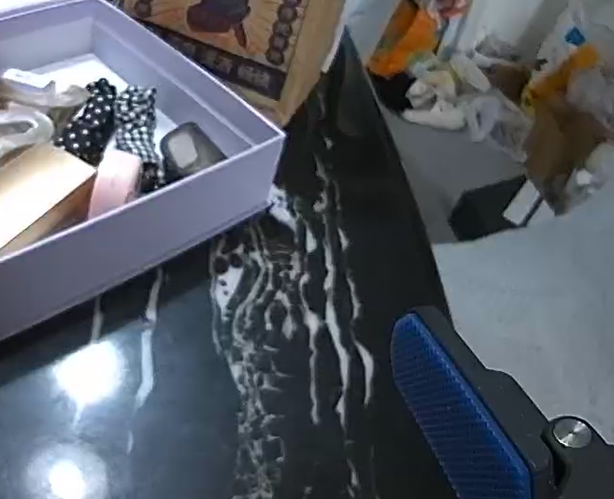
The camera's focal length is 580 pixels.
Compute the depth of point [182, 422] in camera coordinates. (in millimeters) approx. 269 millimeters
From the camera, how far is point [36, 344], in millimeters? approx. 270 millimeters
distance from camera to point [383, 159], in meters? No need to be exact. approx. 0.46 meters
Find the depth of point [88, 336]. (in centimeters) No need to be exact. approx. 28 centimeters
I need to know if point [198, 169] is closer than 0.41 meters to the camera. yes
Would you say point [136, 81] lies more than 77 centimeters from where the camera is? no
